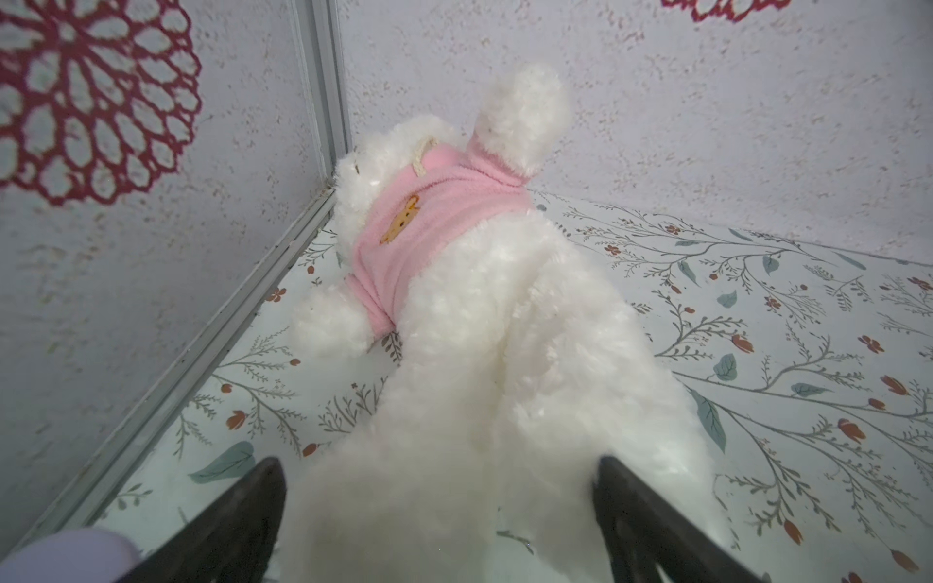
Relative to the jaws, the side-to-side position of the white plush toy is 4 centimeters right.
